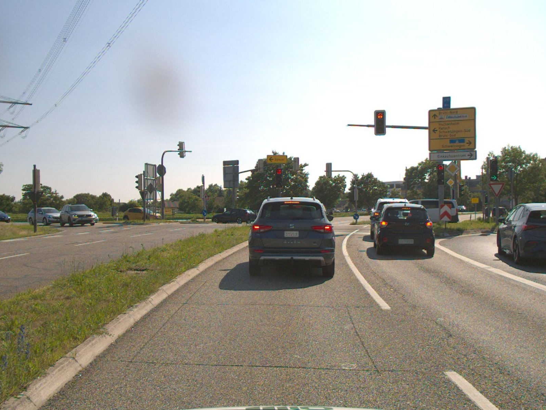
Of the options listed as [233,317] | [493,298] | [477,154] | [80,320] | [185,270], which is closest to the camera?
[80,320]

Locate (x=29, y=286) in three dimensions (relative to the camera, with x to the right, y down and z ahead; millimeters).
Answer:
(-4299, 1371, 9647)

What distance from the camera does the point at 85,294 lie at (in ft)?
25.9

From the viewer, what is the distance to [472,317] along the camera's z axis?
758cm

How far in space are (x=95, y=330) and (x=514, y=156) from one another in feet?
237

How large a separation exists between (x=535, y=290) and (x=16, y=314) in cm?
853

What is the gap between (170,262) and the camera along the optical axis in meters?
11.7

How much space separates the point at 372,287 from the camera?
9933 mm

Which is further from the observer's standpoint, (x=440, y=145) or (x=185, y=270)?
(x=440, y=145)

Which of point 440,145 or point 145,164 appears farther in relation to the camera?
point 145,164

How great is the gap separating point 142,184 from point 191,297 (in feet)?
106

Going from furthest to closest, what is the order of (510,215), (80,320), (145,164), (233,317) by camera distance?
(145,164) > (510,215) > (233,317) > (80,320)

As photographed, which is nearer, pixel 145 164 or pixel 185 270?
pixel 185 270

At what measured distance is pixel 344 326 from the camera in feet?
22.4

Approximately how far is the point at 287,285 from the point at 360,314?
8.83 ft

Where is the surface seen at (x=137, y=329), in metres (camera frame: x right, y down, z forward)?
(-1.63, 1.42, 6.59)

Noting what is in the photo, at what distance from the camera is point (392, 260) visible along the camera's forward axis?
1475 centimetres

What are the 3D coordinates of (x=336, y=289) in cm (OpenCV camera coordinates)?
(112, 143, 980)

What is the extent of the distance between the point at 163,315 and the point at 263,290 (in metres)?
2.53

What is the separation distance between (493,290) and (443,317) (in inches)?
113

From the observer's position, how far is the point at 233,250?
55.4 feet

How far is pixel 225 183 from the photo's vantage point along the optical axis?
197 feet

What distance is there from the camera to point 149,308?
7.65m
